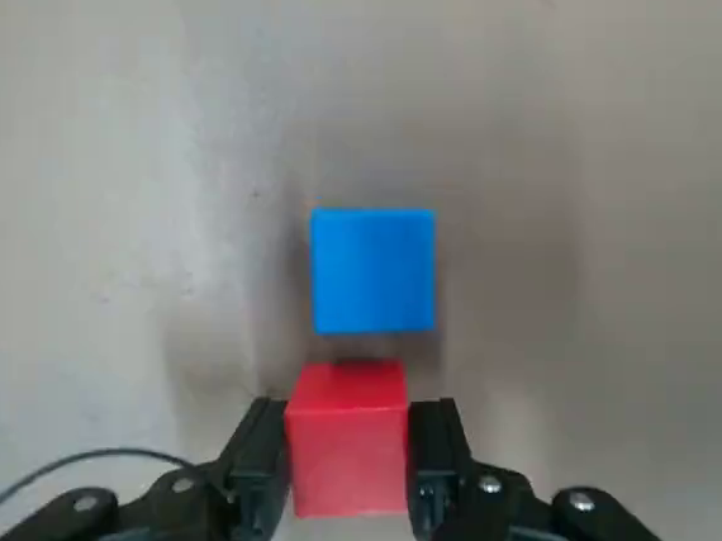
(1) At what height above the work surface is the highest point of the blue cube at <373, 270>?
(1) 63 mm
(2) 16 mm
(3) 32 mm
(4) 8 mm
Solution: (3)
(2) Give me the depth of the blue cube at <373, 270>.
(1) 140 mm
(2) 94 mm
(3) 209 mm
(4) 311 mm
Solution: (1)
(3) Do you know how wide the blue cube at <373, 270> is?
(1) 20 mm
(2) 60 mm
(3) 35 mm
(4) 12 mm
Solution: (3)
